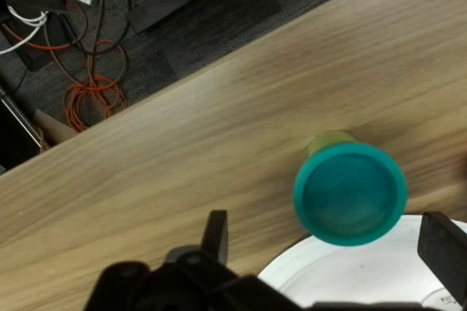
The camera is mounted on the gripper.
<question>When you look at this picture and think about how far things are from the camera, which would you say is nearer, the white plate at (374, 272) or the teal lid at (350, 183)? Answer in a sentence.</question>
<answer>Of the white plate at (374, 272) and the teal lid at (350, 183), the shallower in depth is the teal lid.</answer>
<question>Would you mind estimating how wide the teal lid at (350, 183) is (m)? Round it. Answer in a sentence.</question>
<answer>For the teal lid at (350, 183), the width is 0.05 m.</answer>
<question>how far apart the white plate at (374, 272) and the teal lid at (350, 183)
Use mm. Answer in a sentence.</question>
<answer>The segment joining the white plate at (374, 272) and the teal lid at (350, 183) has a length of 100 mm.</answer>
